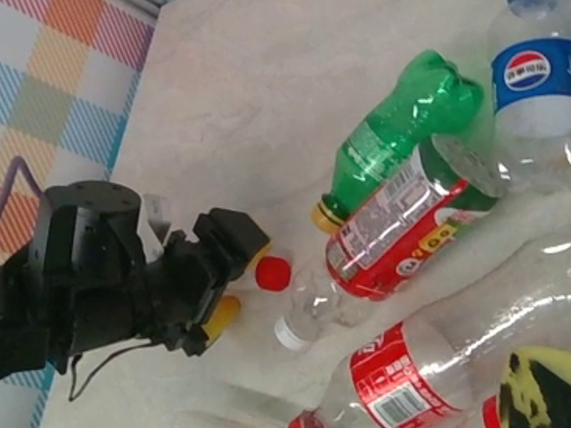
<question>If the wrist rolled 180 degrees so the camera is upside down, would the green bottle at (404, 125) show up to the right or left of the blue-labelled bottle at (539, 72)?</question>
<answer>right</answer>
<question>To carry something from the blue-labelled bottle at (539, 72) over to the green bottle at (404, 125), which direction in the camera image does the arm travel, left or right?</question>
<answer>left</answer>
